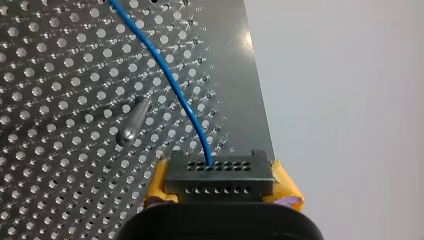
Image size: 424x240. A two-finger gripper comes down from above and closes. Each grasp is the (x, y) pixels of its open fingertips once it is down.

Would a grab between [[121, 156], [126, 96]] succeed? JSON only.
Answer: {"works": true}

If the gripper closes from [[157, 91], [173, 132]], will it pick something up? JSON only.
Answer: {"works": false, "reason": "misses"}

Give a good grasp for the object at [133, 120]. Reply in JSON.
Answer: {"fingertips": [[125, 151], [140, 105]]}

